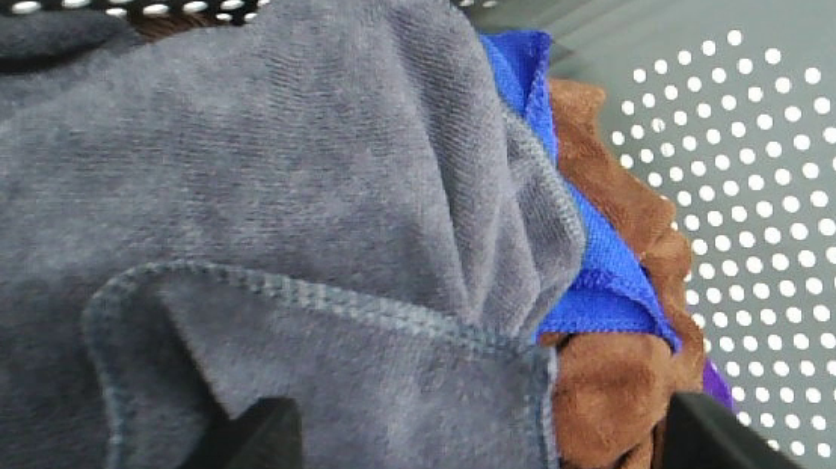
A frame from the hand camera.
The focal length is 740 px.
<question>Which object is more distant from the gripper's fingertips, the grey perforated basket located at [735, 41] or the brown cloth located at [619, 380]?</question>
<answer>the grey perforated basket</answer>
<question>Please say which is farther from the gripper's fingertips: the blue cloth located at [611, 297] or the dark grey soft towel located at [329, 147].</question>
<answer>the blue cloth</answer>
